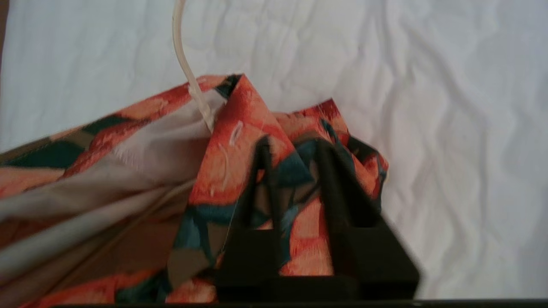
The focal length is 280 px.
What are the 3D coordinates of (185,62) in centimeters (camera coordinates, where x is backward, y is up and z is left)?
(-39.8, 13.3, 13.1)

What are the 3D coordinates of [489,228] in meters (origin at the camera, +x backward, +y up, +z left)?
(-0.287, -0.078, -0.224)

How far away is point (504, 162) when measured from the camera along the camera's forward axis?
0.902ft

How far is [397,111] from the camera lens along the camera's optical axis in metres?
0.309

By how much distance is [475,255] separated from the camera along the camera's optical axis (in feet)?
0.967

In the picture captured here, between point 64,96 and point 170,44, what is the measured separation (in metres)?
0.235

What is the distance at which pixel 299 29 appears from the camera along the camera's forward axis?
340mm

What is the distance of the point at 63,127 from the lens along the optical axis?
19.13 inches

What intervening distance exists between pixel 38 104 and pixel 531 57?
719 millimetres

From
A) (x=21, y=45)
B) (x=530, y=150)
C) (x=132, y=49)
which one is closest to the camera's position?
(x=530, y=150)

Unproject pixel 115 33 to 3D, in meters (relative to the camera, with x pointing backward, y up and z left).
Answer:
(-0.436, 0.193, 0.255)

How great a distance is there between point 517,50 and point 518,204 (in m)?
0.153

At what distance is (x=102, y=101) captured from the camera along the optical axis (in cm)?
45.7

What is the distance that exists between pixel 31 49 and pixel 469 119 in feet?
2.255

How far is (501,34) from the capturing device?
0.893ft

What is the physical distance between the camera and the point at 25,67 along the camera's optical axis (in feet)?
1.632

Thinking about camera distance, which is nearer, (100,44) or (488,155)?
(488,155)

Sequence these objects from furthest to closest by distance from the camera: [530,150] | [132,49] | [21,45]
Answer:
[21,45] > [132,49] > [530,150]

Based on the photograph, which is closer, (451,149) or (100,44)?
(451,149)

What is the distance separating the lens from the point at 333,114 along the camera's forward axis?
12.82 inches

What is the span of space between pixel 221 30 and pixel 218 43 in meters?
0.018

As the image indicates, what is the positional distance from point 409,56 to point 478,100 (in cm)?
8.4

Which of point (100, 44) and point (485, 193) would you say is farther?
point (100, 44)
